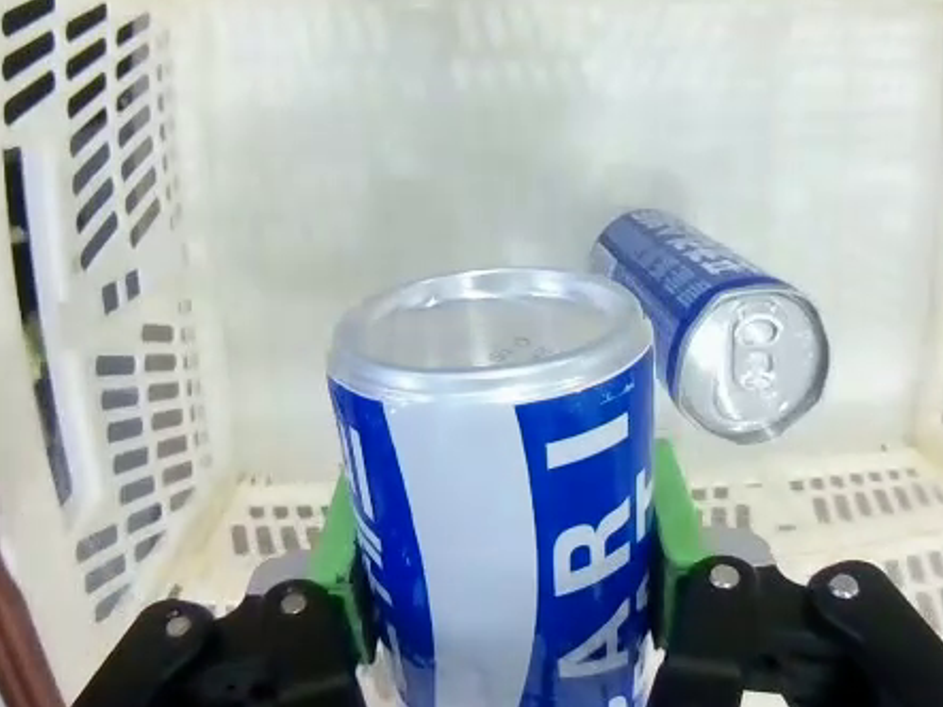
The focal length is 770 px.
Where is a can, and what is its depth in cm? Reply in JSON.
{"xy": [490, 388], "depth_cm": 10.1}
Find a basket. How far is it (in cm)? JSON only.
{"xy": [235, 52], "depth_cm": 31.9}
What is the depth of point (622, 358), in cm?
10.7
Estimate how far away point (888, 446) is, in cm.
36.6
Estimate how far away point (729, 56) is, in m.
0.323
